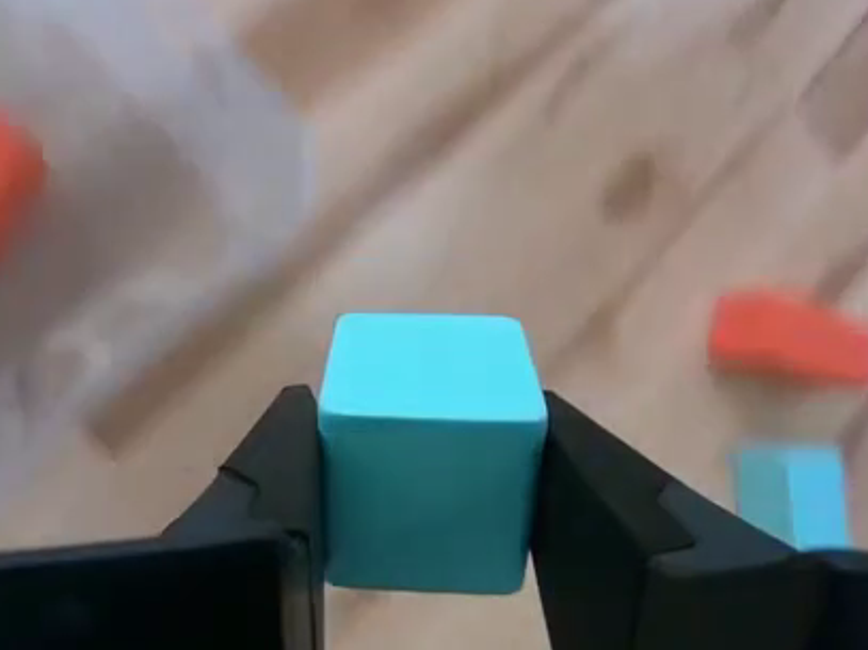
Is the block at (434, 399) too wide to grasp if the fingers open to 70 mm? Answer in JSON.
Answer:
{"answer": false}
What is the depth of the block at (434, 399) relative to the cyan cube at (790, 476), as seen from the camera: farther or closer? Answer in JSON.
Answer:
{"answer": "closer"}
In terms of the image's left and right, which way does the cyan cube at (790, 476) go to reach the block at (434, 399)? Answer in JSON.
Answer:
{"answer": "left"}
